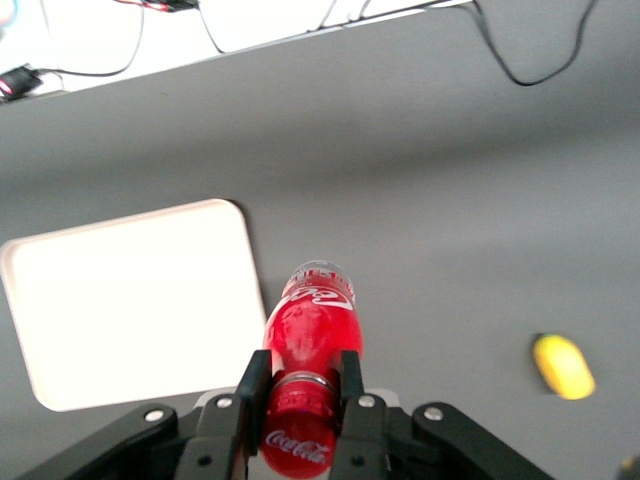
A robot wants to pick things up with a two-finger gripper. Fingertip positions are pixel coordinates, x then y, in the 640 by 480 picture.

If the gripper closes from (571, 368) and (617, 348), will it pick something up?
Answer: No

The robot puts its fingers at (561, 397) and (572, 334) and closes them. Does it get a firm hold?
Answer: Yes

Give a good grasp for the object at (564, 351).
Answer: [[535, 374], [581, 355]]

